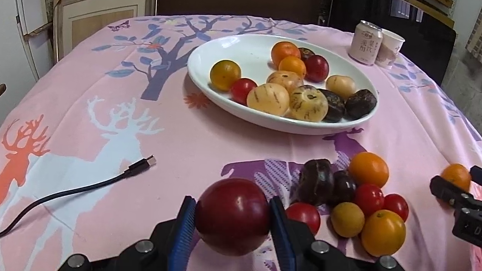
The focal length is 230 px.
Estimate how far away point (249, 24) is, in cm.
50.5
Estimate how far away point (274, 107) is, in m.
0.21
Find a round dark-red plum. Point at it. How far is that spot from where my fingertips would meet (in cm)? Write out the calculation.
Where the fingertips would meet: at (231, 207), depth ≈ 13.1 cm
Round dark-red plum: at (233, 216), depth ≈ 10.1 cm
Forward = object depth − fingertip depth = 10.1 − 13.1 = -3.0 cm
Right of the fingertips ≈ 0.1 cm
Down from the fingertips ≈ -0.3 cm
Distance = √(forward² + right² + down²) = √((-3.0)² + 0.1² + (-0.3)²) = 3.0 cm
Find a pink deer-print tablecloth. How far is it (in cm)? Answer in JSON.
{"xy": [102, 162], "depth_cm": 19.1}
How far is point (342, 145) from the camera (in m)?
0.23
